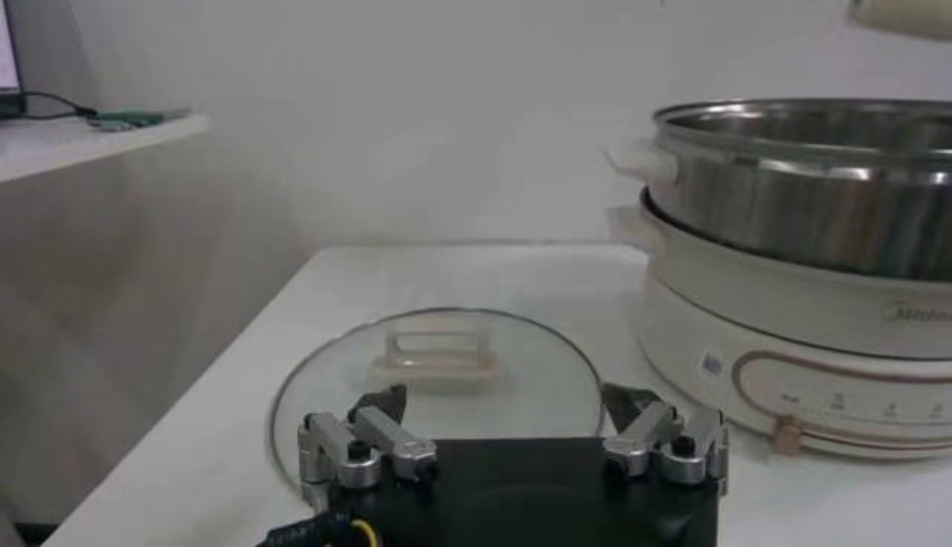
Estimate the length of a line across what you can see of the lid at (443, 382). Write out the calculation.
True span ≈ 29.1 cm
Edge pixels: (271, 411), (588, 359)
Apparent span = √((588 − 271)² + (411 − 359)²) = 321 px
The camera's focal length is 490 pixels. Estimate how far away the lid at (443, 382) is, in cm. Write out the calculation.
Depth = focal length × true span ÷ apparent span = 490 × 29.1 ÷ 321 = 44.4 cm
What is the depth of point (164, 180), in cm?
75.4
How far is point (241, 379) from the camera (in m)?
0.464
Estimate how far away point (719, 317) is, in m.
0.362
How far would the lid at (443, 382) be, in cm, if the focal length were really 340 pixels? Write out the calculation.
Depth = focal length × true span ÷ apparent span = 340 × 29.1 ÷ 321 = 30.8 cm
